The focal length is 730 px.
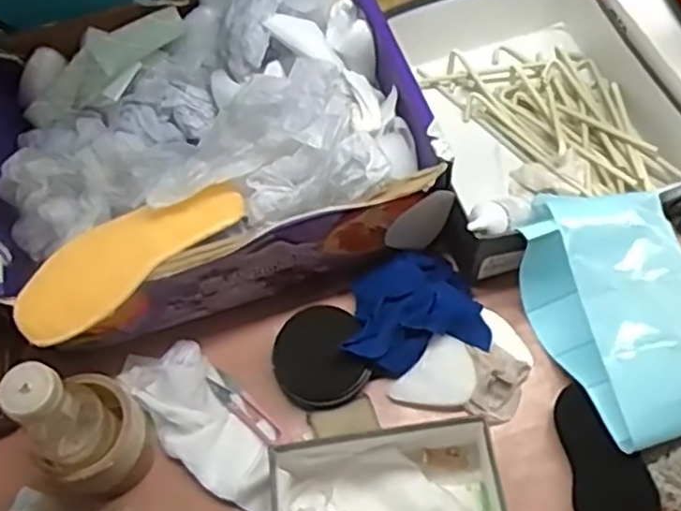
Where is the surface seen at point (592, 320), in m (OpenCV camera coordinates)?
(0.215, 0.055, 0.627)

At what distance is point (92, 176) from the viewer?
0.628m

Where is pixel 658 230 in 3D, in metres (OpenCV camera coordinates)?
(0.279, -0.022, 0.641)

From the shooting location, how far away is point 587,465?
629 mm

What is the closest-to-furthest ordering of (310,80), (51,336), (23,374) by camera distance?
(23,374) < (51,336) < (310,80)

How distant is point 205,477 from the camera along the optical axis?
65.5 centimetres

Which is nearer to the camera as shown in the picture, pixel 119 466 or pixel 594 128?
pixel 119 466

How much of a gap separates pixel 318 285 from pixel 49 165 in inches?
11.08

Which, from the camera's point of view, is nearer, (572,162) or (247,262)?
(247,262)

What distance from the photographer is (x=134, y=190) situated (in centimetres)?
65.3

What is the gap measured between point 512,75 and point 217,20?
0.338 m

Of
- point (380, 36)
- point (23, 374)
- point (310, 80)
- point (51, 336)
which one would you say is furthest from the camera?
point (380, 36)

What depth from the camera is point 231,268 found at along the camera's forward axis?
64.9 cm

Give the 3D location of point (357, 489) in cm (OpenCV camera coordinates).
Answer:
(1.4, 19.6, 62.8)

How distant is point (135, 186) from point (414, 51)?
1.248ft

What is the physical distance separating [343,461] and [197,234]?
9.10 inches

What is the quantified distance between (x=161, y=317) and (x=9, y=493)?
0.661ft

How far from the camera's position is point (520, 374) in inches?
26.73

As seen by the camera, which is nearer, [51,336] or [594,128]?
[51,336]

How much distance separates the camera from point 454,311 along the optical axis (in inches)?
26.71

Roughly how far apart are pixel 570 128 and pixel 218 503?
519 millimetres

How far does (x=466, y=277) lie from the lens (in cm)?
73.9

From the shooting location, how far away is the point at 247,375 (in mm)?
710
